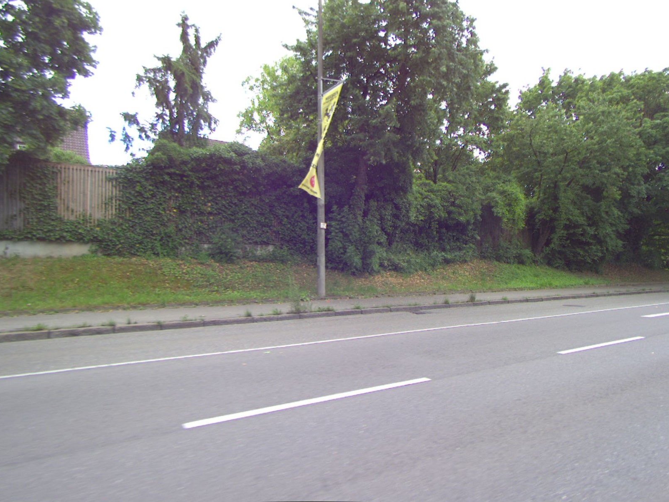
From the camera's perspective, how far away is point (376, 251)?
17.3 metres

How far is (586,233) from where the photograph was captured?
85.6 feet

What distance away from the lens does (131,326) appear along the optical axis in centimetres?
855

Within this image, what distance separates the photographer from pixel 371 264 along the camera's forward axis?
17.4 metres

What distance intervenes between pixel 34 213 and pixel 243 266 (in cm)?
688

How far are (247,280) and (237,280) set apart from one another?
0.37 meters

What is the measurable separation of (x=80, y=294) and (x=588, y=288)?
2109 centimetres

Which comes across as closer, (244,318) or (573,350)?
(573,350)

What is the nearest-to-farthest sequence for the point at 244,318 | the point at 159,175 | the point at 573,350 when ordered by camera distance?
1. the point at 573,350
2. the point at 244,318
3. the point at 159,175

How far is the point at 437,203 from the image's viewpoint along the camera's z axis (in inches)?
823

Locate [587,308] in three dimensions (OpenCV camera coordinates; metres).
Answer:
(7.79, 1.71, 13.12)

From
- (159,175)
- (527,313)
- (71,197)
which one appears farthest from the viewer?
(159,175)

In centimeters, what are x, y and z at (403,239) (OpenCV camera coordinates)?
(340, -55, 2079)

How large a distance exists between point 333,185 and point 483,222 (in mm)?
11854

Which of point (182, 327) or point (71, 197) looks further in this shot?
point (71, 197)

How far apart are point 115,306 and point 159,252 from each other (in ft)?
13.6

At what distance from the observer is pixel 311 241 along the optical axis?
1764 cm

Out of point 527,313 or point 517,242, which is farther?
point 517,242

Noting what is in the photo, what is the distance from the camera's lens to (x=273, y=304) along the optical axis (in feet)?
38.9

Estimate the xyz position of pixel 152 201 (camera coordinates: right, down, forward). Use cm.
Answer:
(-647, -170, 1434)

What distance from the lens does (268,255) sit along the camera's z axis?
16331 millimetres

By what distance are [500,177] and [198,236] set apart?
18258 millimetres

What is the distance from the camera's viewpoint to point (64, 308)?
992 cm
